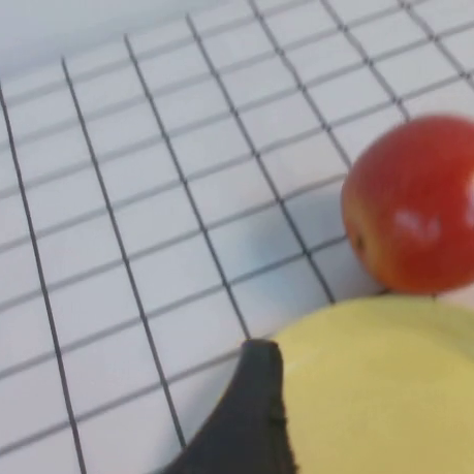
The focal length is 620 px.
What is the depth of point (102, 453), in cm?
31.5
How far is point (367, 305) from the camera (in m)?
0.315
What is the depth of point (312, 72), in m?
0.427
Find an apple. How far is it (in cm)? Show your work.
Location: (433, 196)
Edges: (393, 128), (470, 282)
Size in the image = sqrt((470 - 393)^2 + (282 - 128)^2) = 172 px
True size ≈ 8.0 cm
Distance from the camera = focal length * true size / size in the image = 620 * 8.0 / 172 = 28.8 cm
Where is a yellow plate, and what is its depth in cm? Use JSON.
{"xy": [416, 397], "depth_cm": 30.1}
